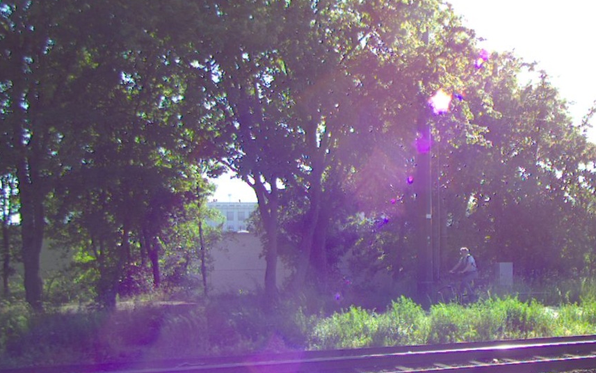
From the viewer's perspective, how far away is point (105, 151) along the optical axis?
15.9 m

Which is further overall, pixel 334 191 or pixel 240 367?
pixel 334 191

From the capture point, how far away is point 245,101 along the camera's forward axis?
17.8m

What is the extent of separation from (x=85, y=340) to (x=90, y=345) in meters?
0.17

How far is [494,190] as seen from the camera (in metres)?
34.0

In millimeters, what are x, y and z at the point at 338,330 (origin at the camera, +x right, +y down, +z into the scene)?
(654, 2233, 10876)

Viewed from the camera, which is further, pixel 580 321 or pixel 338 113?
pixel 338 113

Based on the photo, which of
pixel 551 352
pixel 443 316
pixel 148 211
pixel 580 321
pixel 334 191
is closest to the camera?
pixel 551 352

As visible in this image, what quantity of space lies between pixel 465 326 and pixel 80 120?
9032 mm

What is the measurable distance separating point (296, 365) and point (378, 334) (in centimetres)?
228

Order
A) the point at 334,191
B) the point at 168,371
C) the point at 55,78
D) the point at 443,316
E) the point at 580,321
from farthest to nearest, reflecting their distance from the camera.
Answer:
the point at 334,191
the point at 55,78
the point at 580,321
the point at 443,316
the point at 168,371

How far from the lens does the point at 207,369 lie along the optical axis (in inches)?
339

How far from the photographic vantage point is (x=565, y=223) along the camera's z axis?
31.5 meters

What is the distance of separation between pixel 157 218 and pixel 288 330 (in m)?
6.81

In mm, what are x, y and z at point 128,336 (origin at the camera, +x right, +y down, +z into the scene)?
(-2388, 2049, 9784)

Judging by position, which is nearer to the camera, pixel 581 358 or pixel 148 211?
pixel 581 358

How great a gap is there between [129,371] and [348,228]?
1961cm

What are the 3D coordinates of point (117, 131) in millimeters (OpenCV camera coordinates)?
(-4237, -1199, 16848)

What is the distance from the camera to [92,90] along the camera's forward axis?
16.0 meters

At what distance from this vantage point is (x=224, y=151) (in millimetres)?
17125

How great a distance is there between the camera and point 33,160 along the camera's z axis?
1520 centimetres

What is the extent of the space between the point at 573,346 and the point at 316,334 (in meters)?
4.36

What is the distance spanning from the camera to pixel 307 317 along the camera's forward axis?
35.3 ft
